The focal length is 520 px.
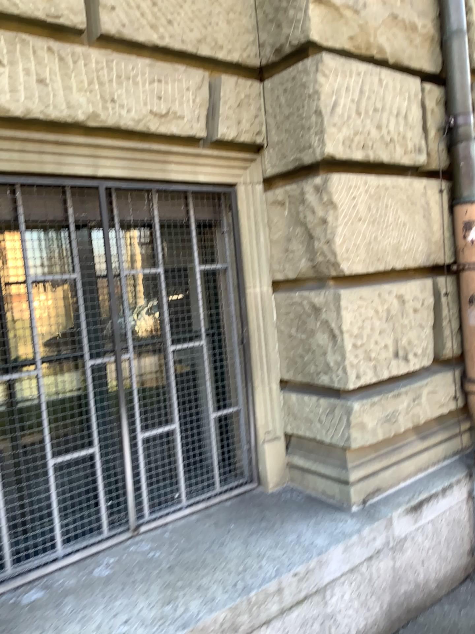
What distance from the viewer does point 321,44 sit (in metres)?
2.38

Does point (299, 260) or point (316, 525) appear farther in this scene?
point (299, 260)

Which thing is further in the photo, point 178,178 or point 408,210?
point 408,210

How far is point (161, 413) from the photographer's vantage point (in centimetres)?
242

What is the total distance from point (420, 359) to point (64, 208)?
1.86m

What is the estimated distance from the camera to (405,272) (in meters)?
2.61

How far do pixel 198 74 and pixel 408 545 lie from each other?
2.33m

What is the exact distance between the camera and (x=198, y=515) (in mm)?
2410

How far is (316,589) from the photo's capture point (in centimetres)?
202

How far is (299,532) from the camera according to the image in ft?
7.16

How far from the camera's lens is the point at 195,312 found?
249 centimetres

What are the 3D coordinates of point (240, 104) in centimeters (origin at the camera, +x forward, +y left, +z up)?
(246, -2, 97)

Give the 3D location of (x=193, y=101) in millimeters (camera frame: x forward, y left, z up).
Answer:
(2311, 192, 921)

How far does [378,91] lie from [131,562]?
2323 mm

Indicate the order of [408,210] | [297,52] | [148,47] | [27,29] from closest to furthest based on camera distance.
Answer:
[27,29] < [148,47] < [297,52] < [408,210]

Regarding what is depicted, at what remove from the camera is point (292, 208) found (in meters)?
2.44

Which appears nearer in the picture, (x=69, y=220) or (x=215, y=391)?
(x=69, y=220)

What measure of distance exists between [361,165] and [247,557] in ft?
5.70

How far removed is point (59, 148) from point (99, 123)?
7.2 inches

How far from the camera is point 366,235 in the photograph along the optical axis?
2424mm

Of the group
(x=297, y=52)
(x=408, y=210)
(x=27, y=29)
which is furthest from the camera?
(x=408, y=210)

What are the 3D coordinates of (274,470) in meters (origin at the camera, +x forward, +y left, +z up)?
(2.64, -0.19, -0.81)

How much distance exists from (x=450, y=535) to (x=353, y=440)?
0.79 metres
